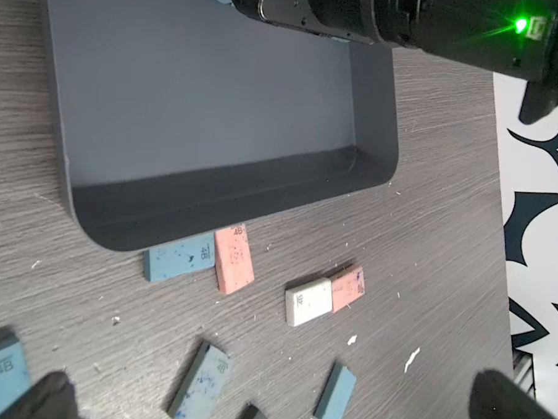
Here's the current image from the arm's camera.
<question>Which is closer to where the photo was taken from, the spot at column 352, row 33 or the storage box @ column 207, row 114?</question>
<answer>The spot at column 352, row 33 is nearer.</answer>
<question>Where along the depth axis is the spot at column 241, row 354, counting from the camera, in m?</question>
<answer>The camera is 0.303 metres from the spot at column 241, row 354.</answer>
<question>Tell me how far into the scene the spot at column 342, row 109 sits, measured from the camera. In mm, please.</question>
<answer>I'd say 368 millimetres.</answer>
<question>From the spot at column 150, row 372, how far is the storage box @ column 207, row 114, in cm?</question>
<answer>Best guess: 15.3 centimetres.</answer>
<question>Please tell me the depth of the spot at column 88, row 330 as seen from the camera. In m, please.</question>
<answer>Somewhere near 0.228 metres.</answer>
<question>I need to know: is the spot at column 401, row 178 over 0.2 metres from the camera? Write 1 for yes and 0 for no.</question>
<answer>1</answer>
